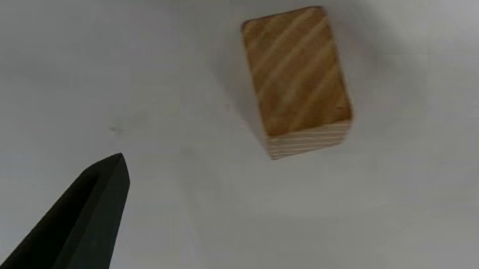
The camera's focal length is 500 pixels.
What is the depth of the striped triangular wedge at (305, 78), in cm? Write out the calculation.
True size ≈ 2.5 cm
Edges: (254, 91), (342, 70)
Apparent size = sqrt((342 - 254)^2 + (91 - 70)^2) = 90 px
Depth = focal length * true size / apparent size = 500 * 2.5 / 90 = 13.9 cm
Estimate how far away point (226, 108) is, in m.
0.157
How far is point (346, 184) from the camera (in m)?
0.184
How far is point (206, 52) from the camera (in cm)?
14.6
